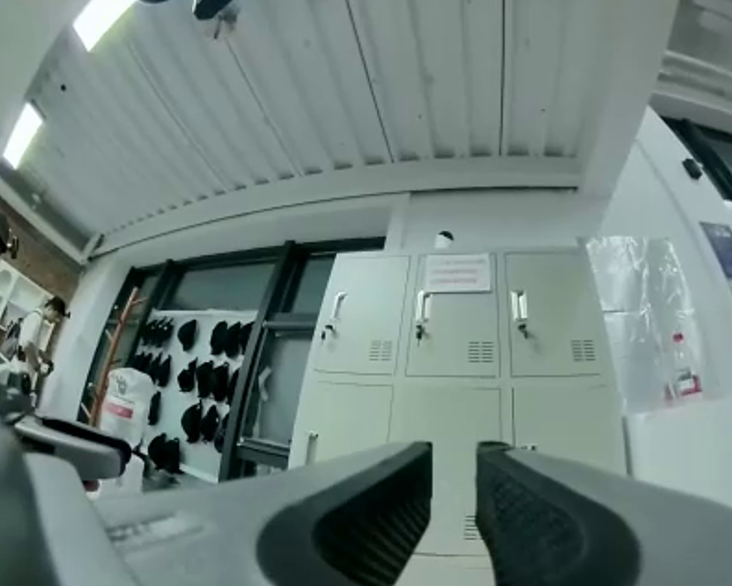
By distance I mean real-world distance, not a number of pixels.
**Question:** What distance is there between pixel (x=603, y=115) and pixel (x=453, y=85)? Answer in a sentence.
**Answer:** Measured in 3D, the distance from pixel (x=603, y=115) to pixel (x=453, y=85) is 0.83 m.

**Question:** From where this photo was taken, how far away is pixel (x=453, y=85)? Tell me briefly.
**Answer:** The camera depth at pixel (x=453, y=85) is 1.32 m.

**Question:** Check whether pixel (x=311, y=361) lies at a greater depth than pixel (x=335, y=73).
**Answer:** No.

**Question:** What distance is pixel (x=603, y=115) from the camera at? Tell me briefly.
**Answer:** The z-distance from the camera to pixel (x=603, y=115) is 0.93 m.

